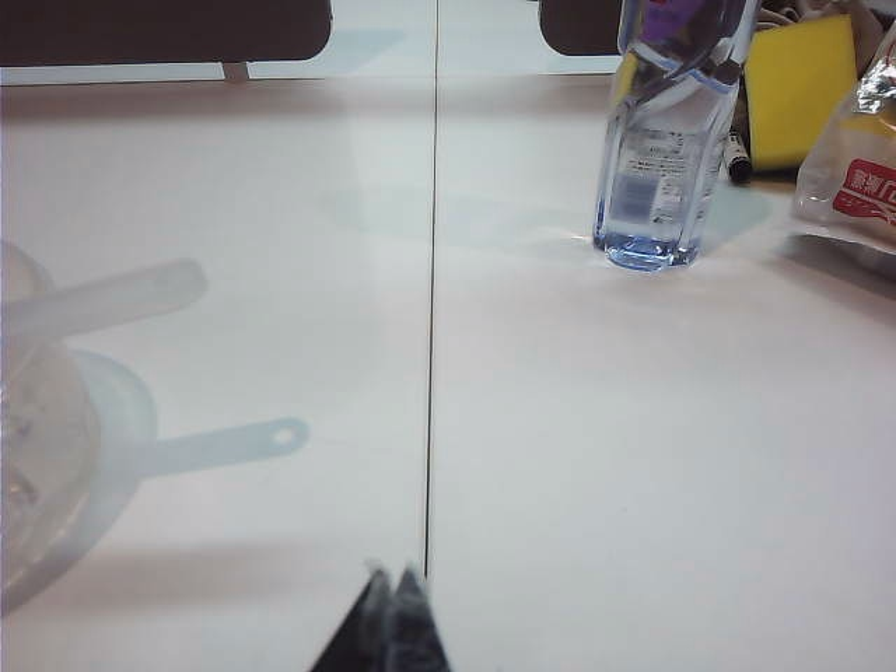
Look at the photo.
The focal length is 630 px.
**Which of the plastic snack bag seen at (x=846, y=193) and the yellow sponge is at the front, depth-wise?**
The plastic snack bag is closest.

